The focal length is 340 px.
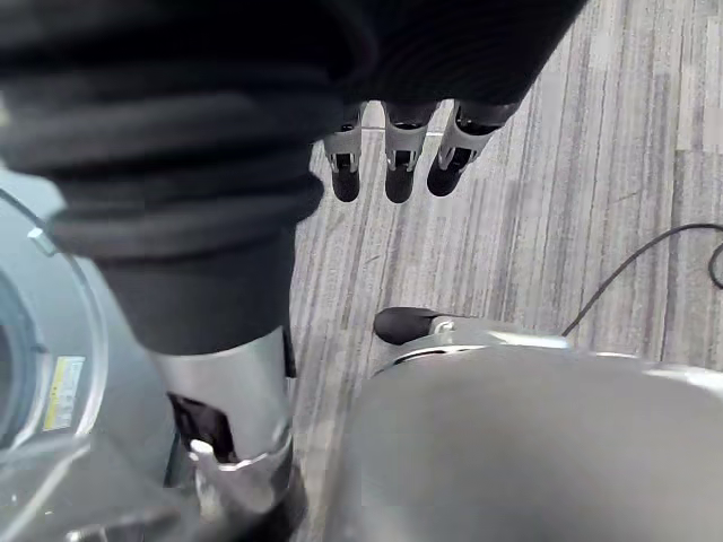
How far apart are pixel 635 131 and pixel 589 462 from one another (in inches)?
28.66

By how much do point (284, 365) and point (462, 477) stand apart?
0.068 metres

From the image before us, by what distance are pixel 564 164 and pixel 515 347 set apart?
590mm

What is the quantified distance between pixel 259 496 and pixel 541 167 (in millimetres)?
687

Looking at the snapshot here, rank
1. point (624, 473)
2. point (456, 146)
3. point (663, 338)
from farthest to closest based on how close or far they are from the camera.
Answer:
point (663, 338) → point (456, 146) → point (624, 473)

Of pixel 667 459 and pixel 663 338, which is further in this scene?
pixel 663 338

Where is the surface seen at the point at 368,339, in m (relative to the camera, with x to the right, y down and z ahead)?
(0.028, 0.099, 0.607)

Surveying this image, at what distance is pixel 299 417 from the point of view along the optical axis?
60.6 centimetres

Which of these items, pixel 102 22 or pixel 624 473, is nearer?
pixel 102 22

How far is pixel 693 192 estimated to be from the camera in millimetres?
552

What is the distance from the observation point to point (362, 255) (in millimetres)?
642

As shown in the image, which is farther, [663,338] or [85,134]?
[663,338]

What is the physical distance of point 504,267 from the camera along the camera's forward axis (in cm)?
58.9

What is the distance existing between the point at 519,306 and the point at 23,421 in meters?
0.689

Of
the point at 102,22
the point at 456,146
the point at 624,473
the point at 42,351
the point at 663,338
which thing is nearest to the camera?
the point at 102,22

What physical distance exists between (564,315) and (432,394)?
0.488 m

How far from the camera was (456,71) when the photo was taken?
0.210 feet

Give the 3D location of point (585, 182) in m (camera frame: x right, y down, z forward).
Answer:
(0.401, -0.175, 0.590)

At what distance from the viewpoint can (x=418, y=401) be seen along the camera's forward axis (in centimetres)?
17.2

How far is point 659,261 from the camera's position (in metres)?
0.543

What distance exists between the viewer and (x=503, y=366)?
132 millimetres

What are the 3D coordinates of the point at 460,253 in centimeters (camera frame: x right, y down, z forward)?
(19.1, -5.4, 60.7)

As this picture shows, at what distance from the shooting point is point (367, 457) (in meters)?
0.146
